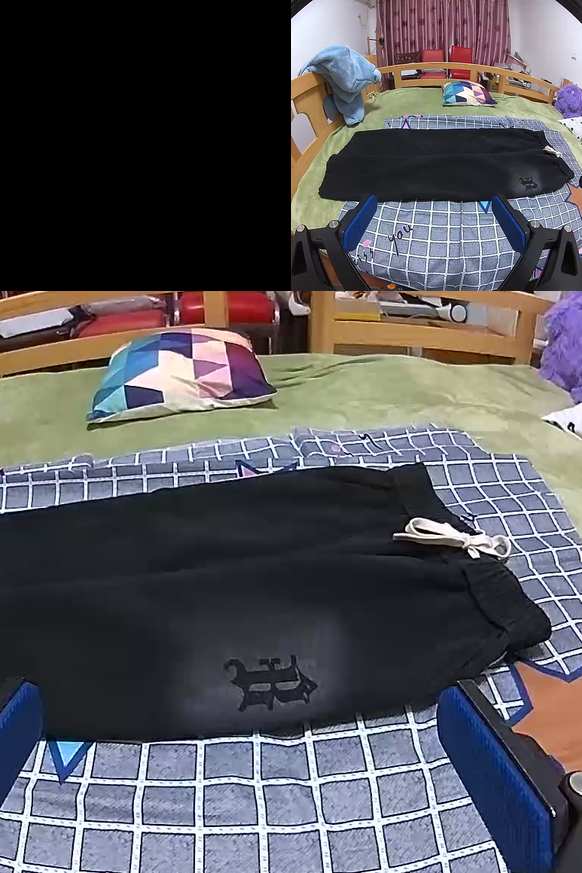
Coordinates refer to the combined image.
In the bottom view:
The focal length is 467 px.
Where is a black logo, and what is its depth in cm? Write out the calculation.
Position in the image: (269, 681)
Edges: (234, 685), (314, 680)
Apparent size = √((314 − 234)² + (685 − 680)²) = 80 px
Physical size ≈ 6.4 cm
Distance from the camera = focal length × physical size ÷ apparent size = 467 × 6.4 ÷ 80 = 37.4 cm
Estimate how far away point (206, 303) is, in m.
1.03
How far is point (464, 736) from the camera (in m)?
0.10
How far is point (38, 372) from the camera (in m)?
1.08
